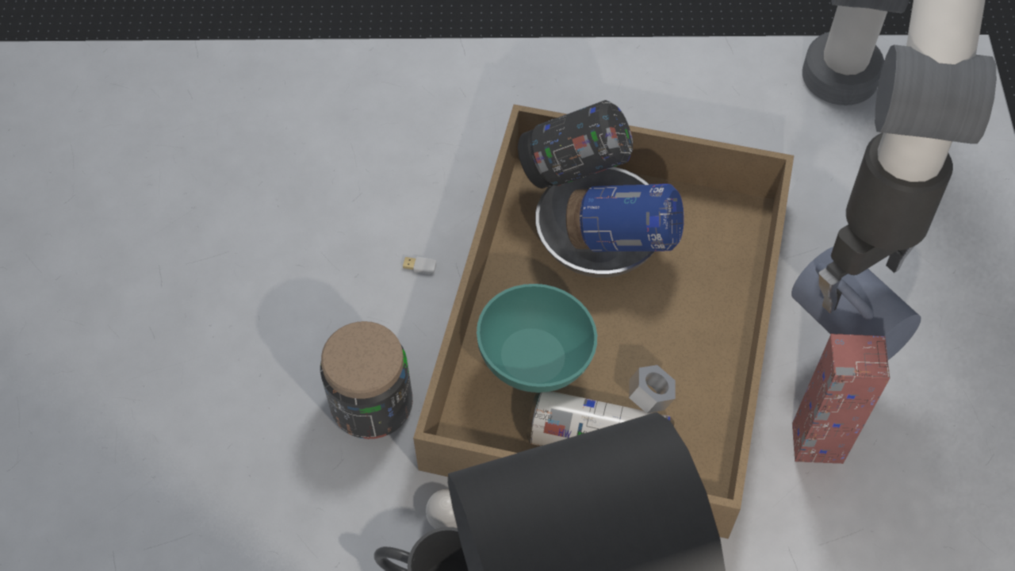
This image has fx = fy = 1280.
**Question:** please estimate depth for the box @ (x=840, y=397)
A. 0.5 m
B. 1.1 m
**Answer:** B. 1.1 m

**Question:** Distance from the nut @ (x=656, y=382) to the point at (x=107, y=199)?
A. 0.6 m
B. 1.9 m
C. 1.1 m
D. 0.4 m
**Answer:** A. 0.6 m

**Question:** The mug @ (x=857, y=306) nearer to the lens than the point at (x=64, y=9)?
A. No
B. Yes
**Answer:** B. Yes

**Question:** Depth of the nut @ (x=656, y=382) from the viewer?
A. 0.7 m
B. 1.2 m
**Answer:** B. 1.2 m

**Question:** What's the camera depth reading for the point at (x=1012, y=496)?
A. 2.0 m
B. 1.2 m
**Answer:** B. 1.2 m

